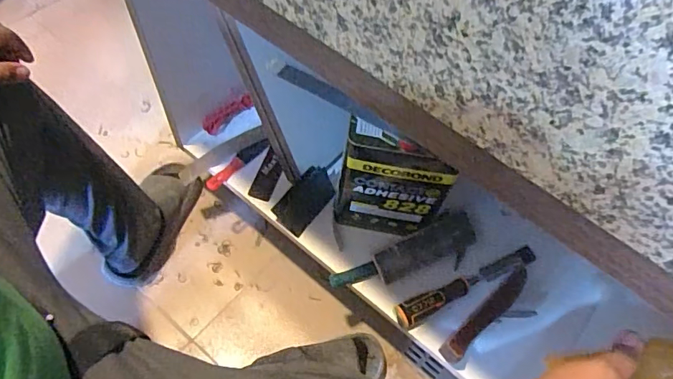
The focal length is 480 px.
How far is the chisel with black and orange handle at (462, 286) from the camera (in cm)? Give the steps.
Edges: (397, 321), (533, 252)
Physical size across the view ≈ 25.8 cm
Size in pixels = √((533 - 397)² + (321 - 252)²) = 153 px
Distance from the camera = focal length · physical size / size in pixels = 480 · 25.8 / 153 = 80.9 cm
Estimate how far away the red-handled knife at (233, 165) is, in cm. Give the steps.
Edges: (206, 188), (266, 138)
Physical size across the view ≈ 14.7 cm
Size in pixels = √((266 - 206)² + (188 - 138)²) = 78 px
Distance from the camera = focal length · physical size / size in pixels = 480 · 14.7 / 78 = 90.5 cm
